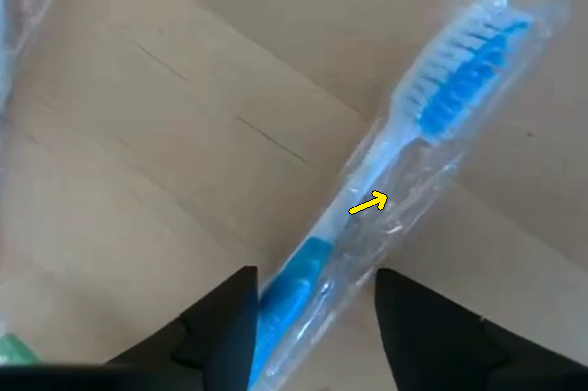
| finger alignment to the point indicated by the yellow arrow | right: 0.6 inches and up: 1.0 inches |
